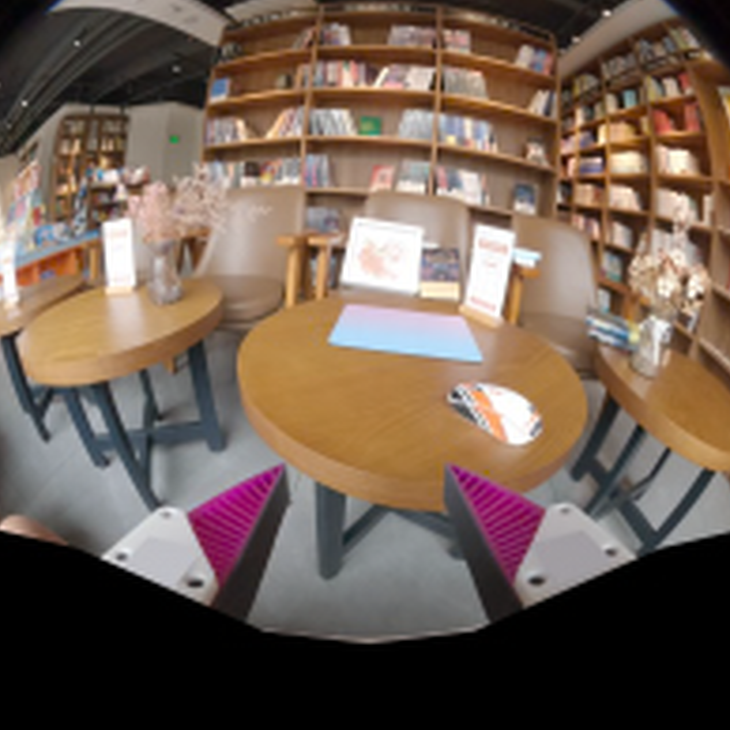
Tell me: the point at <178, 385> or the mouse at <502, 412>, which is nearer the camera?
the mouse at <502, 412>

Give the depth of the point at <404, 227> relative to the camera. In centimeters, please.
120.8 centimeters

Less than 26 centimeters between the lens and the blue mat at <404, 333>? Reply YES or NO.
NO

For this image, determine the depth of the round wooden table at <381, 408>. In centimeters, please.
40.3 centimeters

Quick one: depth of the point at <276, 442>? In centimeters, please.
36.4 centimeters

